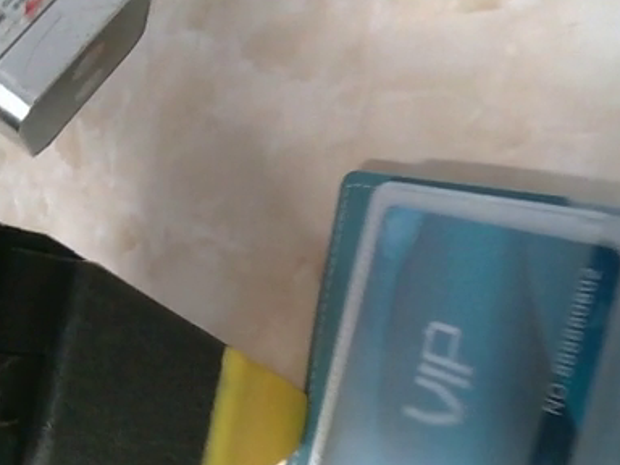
Say how far the surface at (436, 441) is from the surface at (167, 391). Use cm. Answer: 5.5 centimetres
Where along the depth axis is the surface at (393, 448), counting from the camera? Use cm. Answer: 12.9 centimetres
What's the range from the camera to the surface at (523, 263)? Use cm. Answer: 11.8 centimetres
Is the surface at (586, 131) nearer the camera than the surface at (84, 118) is? Answer yes or no. Answer: yes
